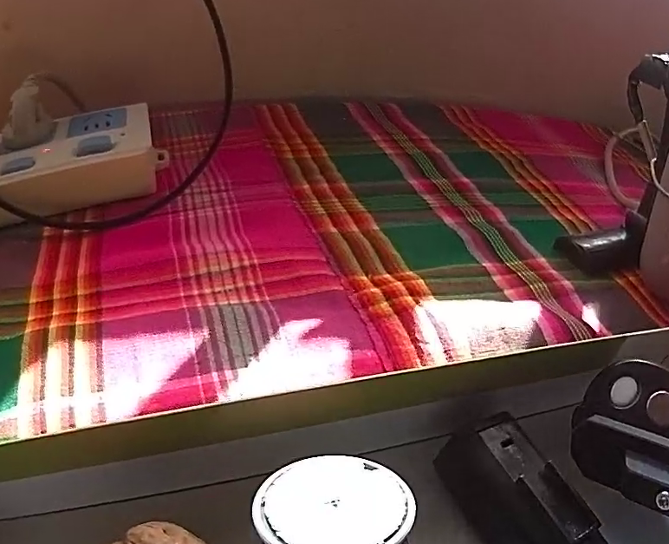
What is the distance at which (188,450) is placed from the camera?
0.122 m

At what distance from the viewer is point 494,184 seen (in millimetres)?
308

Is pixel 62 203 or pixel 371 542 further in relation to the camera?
pixel 62 203

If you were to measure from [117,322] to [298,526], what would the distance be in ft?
0.395

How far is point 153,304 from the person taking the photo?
19.6cm

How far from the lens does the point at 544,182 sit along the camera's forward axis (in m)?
0.325

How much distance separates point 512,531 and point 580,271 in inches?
6.61

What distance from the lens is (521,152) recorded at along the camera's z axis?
35.7 centimetres

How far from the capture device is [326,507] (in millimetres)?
99

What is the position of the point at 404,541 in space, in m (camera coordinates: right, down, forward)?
(0.014, 0.053, 0.096)

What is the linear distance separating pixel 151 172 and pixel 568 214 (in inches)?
9.08

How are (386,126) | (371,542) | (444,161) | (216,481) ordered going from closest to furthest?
(371,542), (216,481), (444,161), (386,126)

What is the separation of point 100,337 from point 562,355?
0.155m

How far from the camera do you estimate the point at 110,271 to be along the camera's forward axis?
20.7 cm

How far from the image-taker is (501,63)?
0.401m

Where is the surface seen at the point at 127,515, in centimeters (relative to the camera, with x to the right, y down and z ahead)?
(-5.6, 6.3, 12.4)

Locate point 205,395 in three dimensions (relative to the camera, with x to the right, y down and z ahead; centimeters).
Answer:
(-4.1, 3.8, 16.2)

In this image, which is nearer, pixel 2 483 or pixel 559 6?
pixel 2 483

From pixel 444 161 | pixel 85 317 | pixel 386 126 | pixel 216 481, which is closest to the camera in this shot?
pixel 216 481

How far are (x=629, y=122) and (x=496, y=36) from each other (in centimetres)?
18.2

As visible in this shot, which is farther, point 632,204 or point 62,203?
point 632,204

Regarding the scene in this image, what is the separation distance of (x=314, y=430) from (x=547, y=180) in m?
0.263

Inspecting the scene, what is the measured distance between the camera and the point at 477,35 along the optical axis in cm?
38.2
